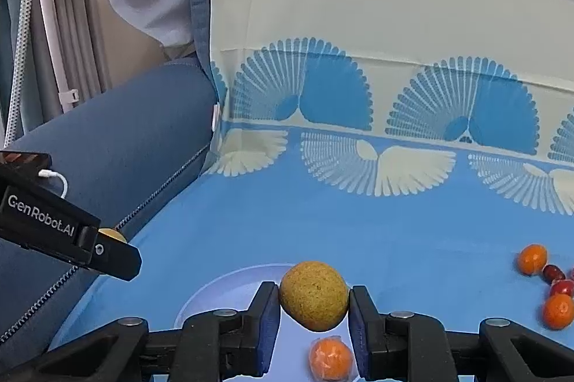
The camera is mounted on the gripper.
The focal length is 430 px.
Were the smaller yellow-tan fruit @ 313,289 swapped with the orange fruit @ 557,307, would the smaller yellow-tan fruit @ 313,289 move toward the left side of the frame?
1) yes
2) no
2

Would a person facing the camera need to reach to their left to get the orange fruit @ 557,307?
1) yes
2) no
1

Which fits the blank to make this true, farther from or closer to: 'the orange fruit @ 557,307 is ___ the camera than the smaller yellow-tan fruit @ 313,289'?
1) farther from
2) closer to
1

